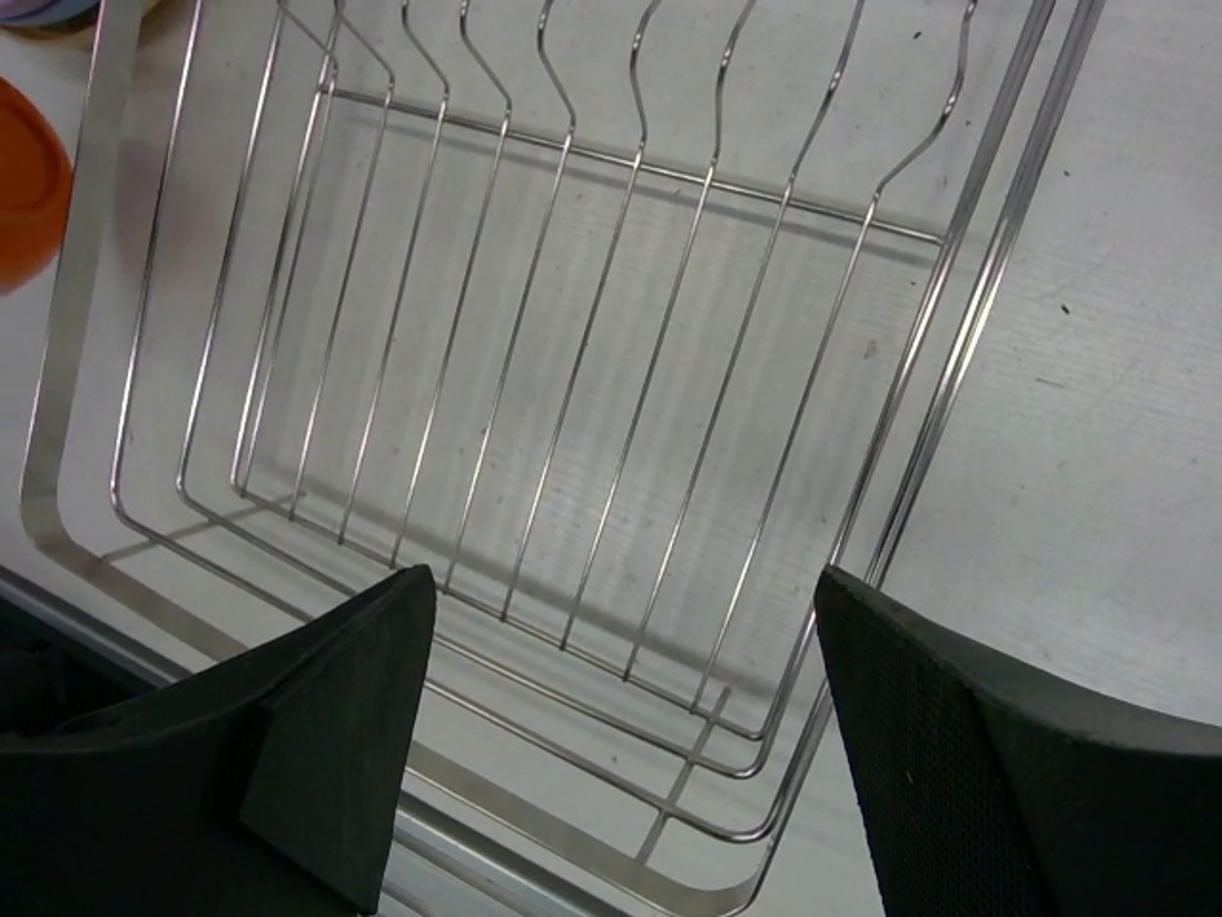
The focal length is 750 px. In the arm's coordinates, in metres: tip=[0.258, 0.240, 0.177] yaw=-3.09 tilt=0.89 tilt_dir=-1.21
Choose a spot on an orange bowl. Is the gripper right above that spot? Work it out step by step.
Orange bowl: at (35, 170)
Spot straight below the gripper: (770, 500)
Error right in the picture ~ -0.331 m
Error up in the picture ~ 0.151 m
Picture right, in the arm's axes = (cos(yaw), sin(yaw)) = (cos(-3.09), sin(-3.09)) = (-0.999, -0.052)
Picture up, in the arm's axes = (-sin(yaw), cos(yaw)) = (0.052, -0.999)
Move = error right * picture right + error up * picture up = -0.331 * (-0.999, -0.052) + 0.151 * (0.052, -0.999) = (0.339, -0.134) m
New position = tip + move = (0.258, 0.240) + (0.339, -0.134) = (0.597, 0.106) m
Distance to move = sqrt(0.339**2 + (-0.134)**2) = 0.365 m
Lined up (within 0.02 m)? 0.365 >= 0.02, so no
